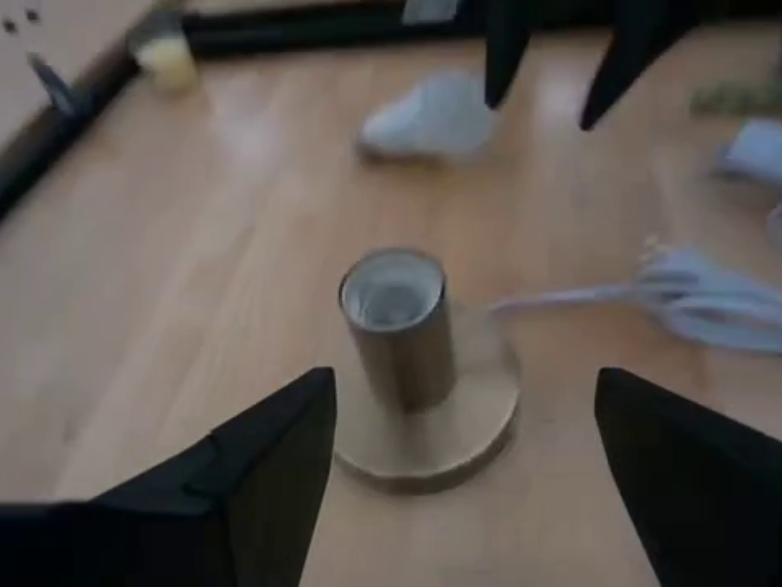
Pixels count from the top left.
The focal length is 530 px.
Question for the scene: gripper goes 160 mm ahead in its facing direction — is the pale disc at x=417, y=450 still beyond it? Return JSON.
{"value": false}
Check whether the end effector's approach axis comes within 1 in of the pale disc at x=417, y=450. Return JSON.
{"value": false}
